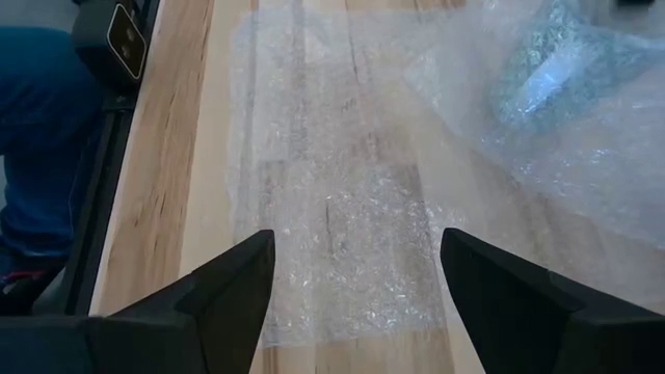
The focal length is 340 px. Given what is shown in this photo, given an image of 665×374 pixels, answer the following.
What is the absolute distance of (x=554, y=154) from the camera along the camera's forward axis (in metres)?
0.288

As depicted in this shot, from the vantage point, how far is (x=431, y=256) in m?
0.242

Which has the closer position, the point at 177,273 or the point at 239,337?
the point at 239,337

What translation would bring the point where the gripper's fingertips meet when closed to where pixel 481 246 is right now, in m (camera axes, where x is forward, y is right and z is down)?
(-0.019, 0.030, -0.003)

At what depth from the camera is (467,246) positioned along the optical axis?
90mm

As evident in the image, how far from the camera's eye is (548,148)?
0.291 metres

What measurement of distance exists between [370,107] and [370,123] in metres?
0.016

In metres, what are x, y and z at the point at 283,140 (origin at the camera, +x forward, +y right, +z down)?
(0.271, -0.040, -0.038)

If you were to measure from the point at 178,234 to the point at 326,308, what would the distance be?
0.114 meters

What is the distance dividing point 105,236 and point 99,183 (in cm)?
4.3

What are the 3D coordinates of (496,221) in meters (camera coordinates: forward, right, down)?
(0.258, 0.126, 0.026)

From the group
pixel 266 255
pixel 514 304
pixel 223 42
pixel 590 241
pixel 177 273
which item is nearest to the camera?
pixel 514 304

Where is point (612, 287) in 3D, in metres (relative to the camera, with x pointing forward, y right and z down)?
(0.243, 0.204, 0.072)

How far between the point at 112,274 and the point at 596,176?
380mm

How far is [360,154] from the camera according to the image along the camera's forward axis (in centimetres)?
27.2

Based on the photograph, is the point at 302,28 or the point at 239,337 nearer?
the point at 239,337

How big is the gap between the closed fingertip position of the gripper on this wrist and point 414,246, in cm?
14.5

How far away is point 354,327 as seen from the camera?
0.714 ft

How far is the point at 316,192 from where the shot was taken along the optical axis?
0.836ft

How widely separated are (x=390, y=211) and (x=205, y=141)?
0.154m

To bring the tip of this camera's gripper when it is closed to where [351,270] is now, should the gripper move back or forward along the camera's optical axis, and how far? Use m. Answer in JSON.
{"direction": "forward", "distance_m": 0.124}

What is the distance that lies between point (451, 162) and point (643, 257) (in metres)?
0.160

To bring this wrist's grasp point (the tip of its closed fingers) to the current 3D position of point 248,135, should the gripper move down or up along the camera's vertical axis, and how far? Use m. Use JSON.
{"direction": "up", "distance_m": 0.061}

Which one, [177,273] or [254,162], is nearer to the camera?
[177,273]

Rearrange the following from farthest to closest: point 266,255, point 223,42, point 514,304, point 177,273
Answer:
point 223,42
point 177,273
point 266,255
point 514,304

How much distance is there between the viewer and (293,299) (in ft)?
0.727

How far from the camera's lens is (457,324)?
0.733 ft
